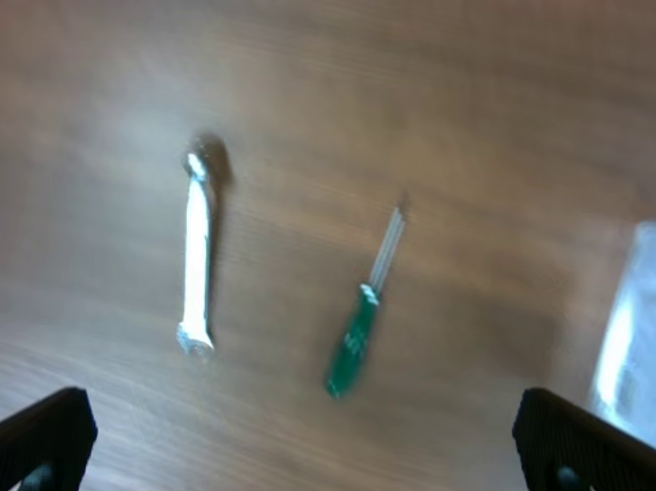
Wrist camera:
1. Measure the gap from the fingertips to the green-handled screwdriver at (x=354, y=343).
19.4 centimetres.
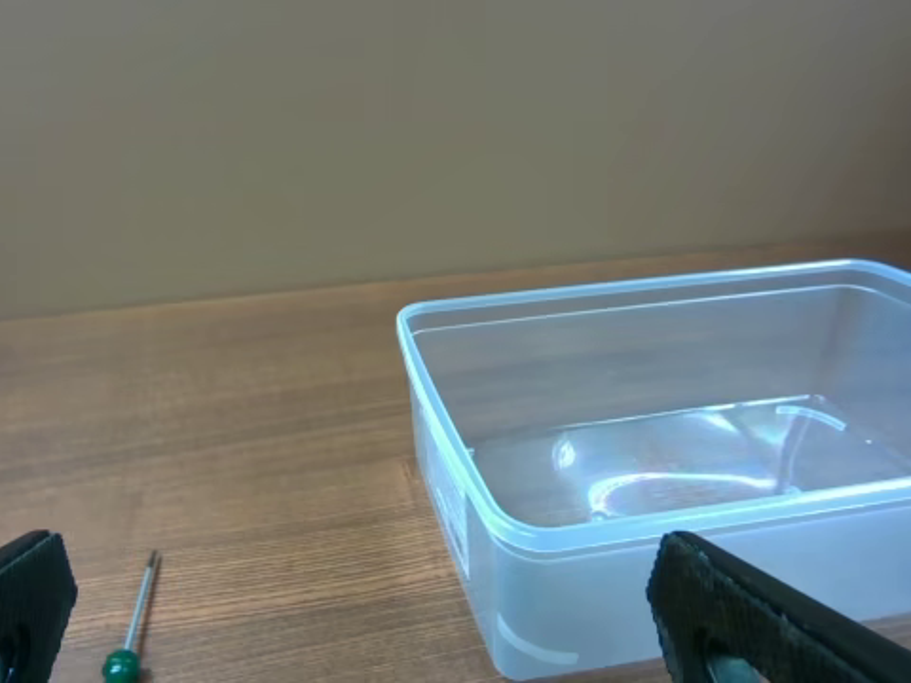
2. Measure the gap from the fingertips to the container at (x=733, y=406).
39.1 centimetres.
